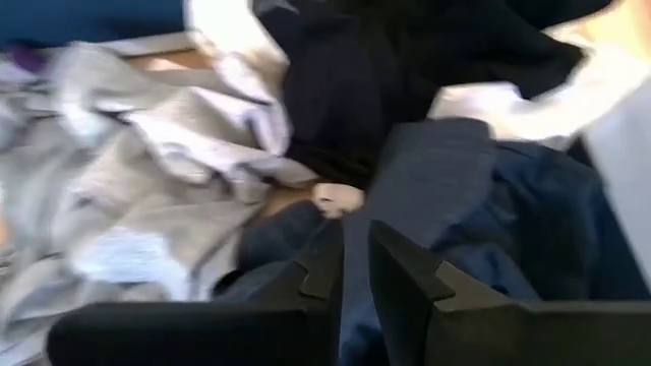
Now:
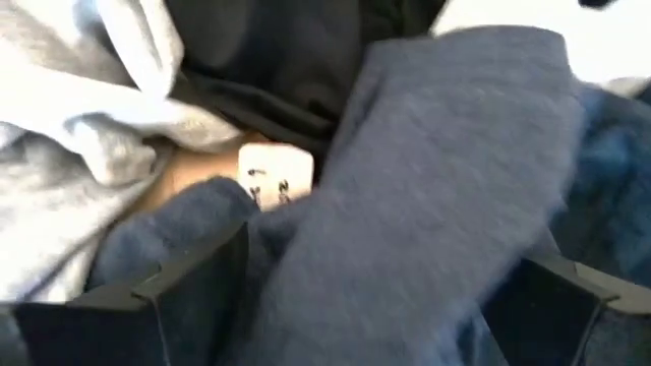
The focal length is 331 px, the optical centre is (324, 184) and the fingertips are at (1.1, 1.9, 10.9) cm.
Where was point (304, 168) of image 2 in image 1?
[357, 198]
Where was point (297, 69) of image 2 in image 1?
[353, 140]
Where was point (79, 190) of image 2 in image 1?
[230, 205]
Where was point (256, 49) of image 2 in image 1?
[329, 129]
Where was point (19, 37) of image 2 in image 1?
[213, 127]
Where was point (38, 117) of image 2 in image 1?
[219, 165]
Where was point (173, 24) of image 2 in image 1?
[289, 119]
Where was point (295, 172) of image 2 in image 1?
[351, 200]
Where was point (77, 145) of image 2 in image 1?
[233, 180]
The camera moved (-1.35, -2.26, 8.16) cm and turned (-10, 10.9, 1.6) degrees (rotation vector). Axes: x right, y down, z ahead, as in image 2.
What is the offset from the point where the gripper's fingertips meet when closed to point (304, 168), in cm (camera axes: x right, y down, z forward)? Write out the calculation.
In image 1: (357, 198)
Lens distortion: small
With the camera's turn undone = (357, 198) rotated by (10, -10.9, -1.6) degrees = (293, 140)
Disparity in y = 140 − 168 = -28 px
Pixels from centre = 140 − 184 = -44 px
Depth = (focal length × move down − pixels from centre × move ahead) ÷ disparity = (331 × (-2.26) − (-44) × 8.16) ÷ (-28) = (-748.06 − (-359.04)) ÷ (-28) = -389.02 ÷ (-28) = 13.9 cm
Right of the camera = (x − centre x) × depth ÷ focal length = (304 − 324) × 13.9 ÷ 331 = -0.8 cm
Down from the camera = (y − centre y) × depth ÷ focal length = (168 − 184) × 13.9 ÷ 331 = -0.7 cm
From the fingertips = (right, down, depth) − fingertips = (-0.8, -0.7, 13.9) − (1.1, 1.9, 10.9) = (-1.9, -2.6, 3.0) cm
Would closing now pinch that exact spot? no
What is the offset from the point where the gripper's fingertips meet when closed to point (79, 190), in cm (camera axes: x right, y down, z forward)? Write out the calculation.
In image 1: (230, 205)
Lens distortion: small
With the camera's turn undone = (230, 205) rotated by (10, -10.9, -1.6) degrees = (156, 150)
Disparity in x = 156 − 79 = 77 px
Pixels from centre = 156 − 324 = -168 px
Depth = (focal length × move right − pixels from centre × move ahead) ÷ disparity = (331 × (-1.35) − (-168) × 8.16) ÷ 77 = (-446.85 − (-1370.88)) ÷ 77 = 924.03 ÷ 77 = 12.0 cm
Right of the camera = (x − centre x) × depth ÷ focal length = (79 − 324) × 12.0 ÷ 331 = -8.9 cm
Down from the camera = (y − centre y) × depth ÷ focal length = (190 − 184) × 12.0 ÷ 331 = 0.2 cm
From the fingertips = (right, down, depth) − fingertips = (-8.9, 0.2, 12.0) − (1.1, 1.9, 10.9) = (-10.0, -1.7, 1.1) cm
Would closing now pinch that exact spot? no
